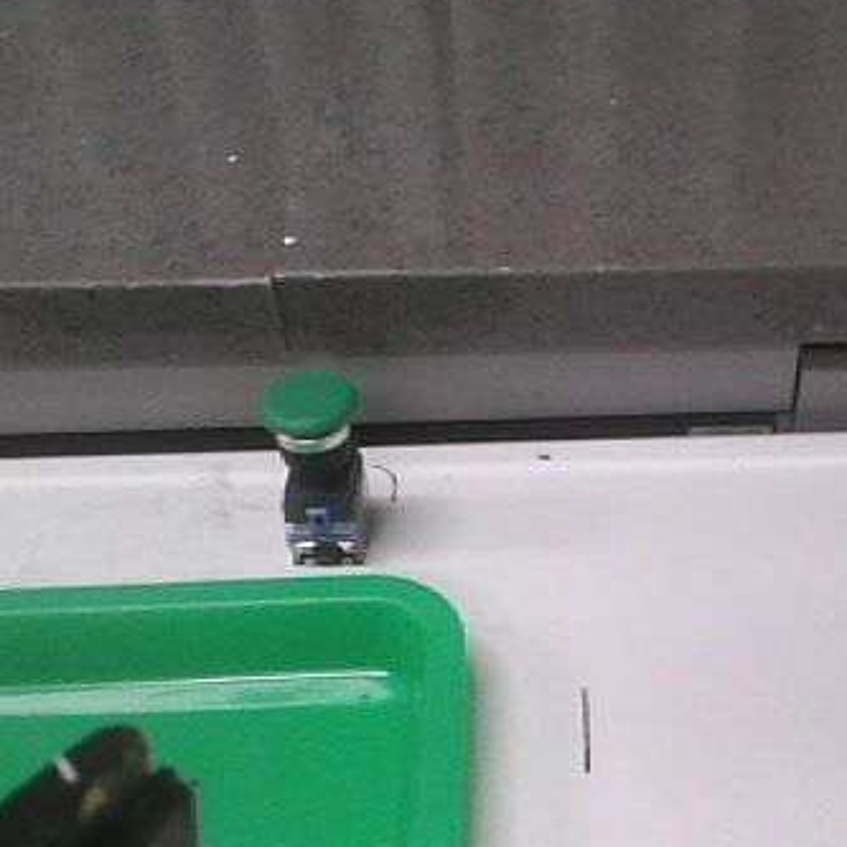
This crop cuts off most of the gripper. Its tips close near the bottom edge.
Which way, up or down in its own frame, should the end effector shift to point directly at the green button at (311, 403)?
The gripper should go down.
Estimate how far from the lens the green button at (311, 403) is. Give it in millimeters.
It's 482 mm away.
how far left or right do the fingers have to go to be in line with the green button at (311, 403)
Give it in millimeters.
Roughly 102 mm left.
